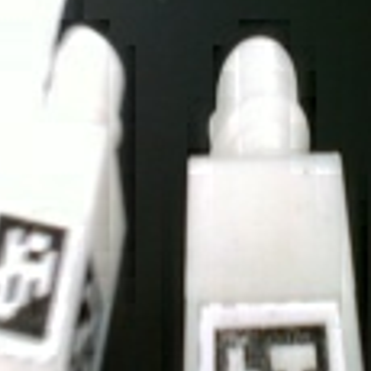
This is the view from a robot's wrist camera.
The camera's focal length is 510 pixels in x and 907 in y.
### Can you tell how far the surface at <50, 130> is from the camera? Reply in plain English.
From where the picture was taken, the surface at <50, 130> is about 5.9 inches away.

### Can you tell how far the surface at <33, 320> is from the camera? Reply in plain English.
From where the picture was taken, the surface at <33, 320> is about 5.1 inches away.

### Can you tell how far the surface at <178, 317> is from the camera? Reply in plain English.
From where the picture was taken, the surface at <178, 317> is about 6.3 inches away.

